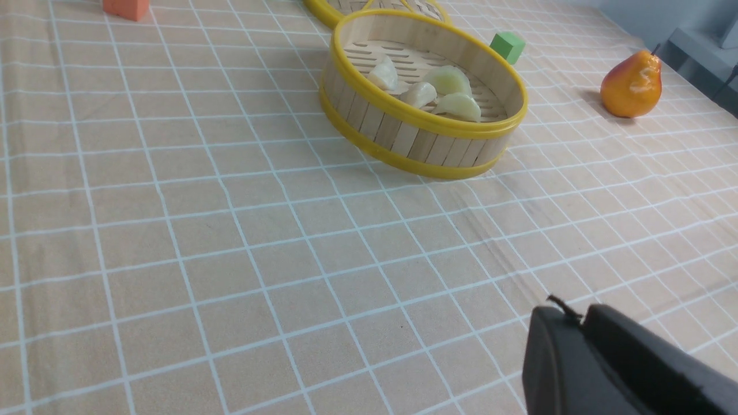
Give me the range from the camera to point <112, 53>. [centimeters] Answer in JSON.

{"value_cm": 51.3}

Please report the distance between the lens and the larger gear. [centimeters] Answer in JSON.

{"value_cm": null}

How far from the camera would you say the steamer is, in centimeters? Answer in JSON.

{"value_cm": 50.1}

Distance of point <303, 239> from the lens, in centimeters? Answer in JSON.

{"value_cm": 42.2}

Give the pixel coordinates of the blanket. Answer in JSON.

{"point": null}

